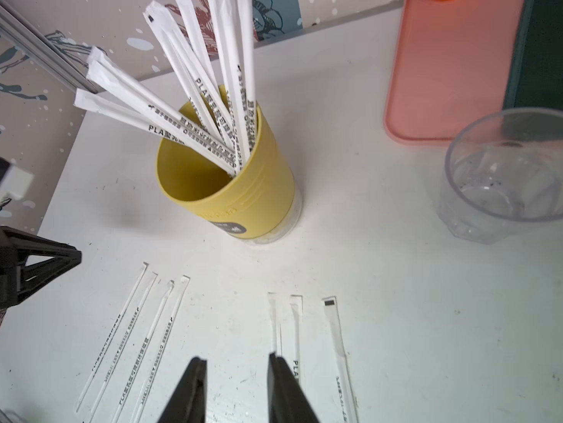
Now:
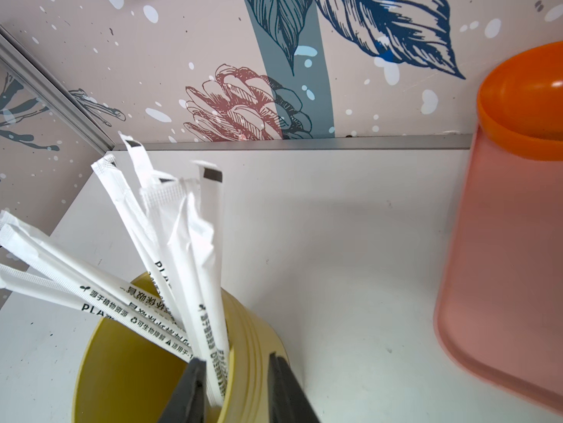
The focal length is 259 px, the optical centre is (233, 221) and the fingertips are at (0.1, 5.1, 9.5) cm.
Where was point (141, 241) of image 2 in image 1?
[185, 63]
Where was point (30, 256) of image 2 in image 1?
[113, 84]
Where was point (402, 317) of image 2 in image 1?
[363, 131]
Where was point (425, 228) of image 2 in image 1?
[376, 70]
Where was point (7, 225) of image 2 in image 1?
[95, 61]
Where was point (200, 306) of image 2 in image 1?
[238, 67]
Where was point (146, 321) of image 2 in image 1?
[193, 133]
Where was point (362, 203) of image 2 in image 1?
[329, 67]
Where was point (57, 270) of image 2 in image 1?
[130, 93]
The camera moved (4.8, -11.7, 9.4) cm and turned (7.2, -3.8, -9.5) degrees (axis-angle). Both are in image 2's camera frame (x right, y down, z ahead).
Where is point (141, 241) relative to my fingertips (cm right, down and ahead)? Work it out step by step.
In image 1: (185, 63)
Lens distortion: small, but non-square pixels can throw off triangulation
Estimated depth: about 15.7 cm
Right of the camera = (x - centre x) * depth / focal length = (141 - 233) * 15.7 / 259 = -5.6 cm
Down from the camera = (y - centre y) * depth / focal length = (241 - 221) * 15.7 / 259 = 1.2 cm
Offset = (right, down, depth) - fingertips = (-5.6, 1.2, 15.7) - (0.1, 5.1, 9.5) = (-5.7, -3.9, 6.2) cm
Would closing now pinch that exact spot? no
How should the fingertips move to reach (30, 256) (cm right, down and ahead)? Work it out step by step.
In image 1: (113, 84)
Lens distortion: small, but non-square pixels can throw off triangulation
Estimated depth: about 15.4 cm
Right of the camera: about -12.1 cm
Down from the camera: about 1.9 cm
Offset = (right, down, depth) - fingertips = (-12.1, 1.9, 15.4) - (0.1, 5.1, 9.5) = (-12.2, -3.2, 5.9) cm
Would closing now pinch that exact spot? no
